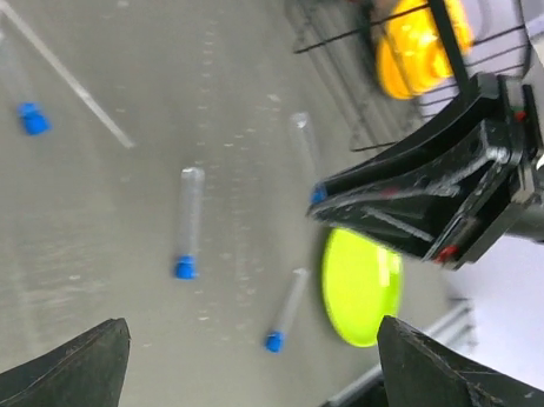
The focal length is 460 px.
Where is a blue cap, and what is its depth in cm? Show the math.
Location: (34, 122)
Edge pixels: (25, 103), (40, 133)
Apparent span = √((40 - 25)² + (133 - 103)²) = 34 px
Real span ≈ 1.9 cm
Distance from the camera = focal length · real span / apparent span = 460 · 1.9 / 34 = 25.7 cm
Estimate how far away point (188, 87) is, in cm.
36.5
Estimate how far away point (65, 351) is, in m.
0.113
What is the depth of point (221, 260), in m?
0.386
